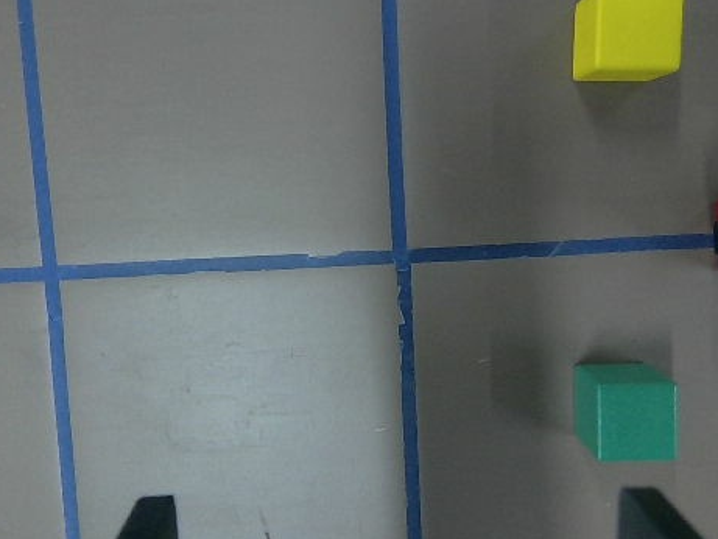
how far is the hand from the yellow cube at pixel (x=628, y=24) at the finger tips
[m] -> roughly 0.359 m
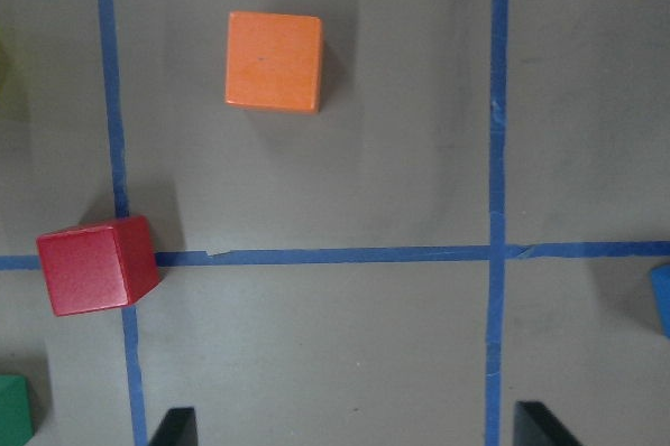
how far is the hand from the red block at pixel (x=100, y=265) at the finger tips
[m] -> roughly 0.198 m
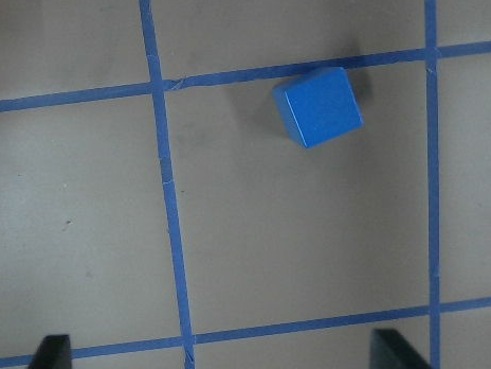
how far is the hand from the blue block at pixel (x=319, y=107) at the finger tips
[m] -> roughly 0.259 m
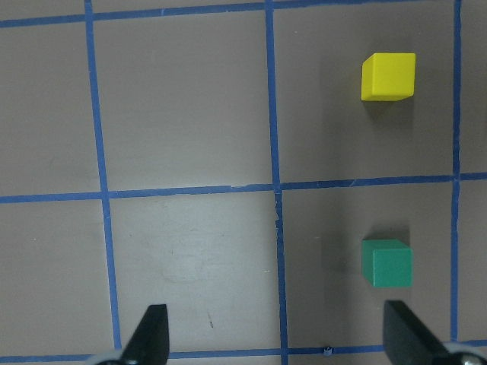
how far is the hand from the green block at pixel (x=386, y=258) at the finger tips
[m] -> roughly 0.323 m
